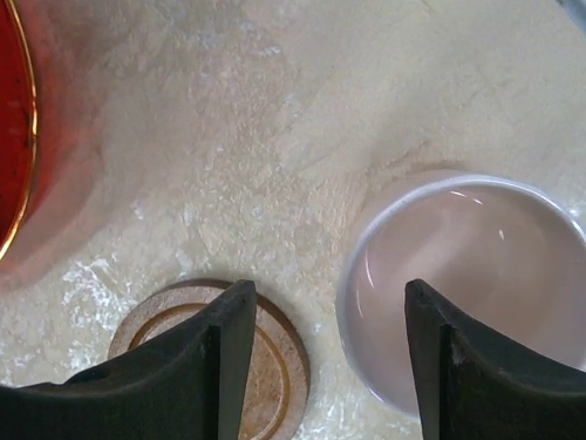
Q: Would the pale pink ceramic mug at (502, 250) mostly fit inside a crop of the image's right half? Format: JSON
A: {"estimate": "yes"}
Q: Which half of the picture (right or left) would you mask so that the pale pink ceramic mug at (502, 250) disappears? Format: JSON
A: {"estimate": "right"}
